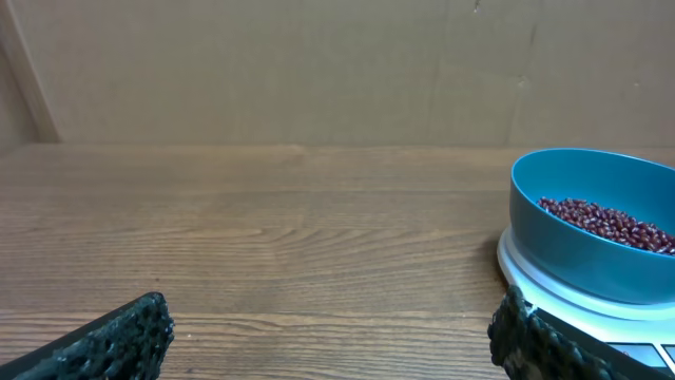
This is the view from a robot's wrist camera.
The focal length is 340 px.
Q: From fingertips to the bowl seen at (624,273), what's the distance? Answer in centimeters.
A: About 23.8cm straight-line.
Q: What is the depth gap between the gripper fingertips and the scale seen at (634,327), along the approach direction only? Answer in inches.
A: 4.6in more.
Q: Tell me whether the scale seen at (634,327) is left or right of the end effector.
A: Right.
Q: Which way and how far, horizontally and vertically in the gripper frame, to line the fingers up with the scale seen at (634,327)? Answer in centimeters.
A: Move 22.7cm to the right and 13.6cm down.
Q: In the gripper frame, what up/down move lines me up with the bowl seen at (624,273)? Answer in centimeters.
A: Shift 8.0cm down.
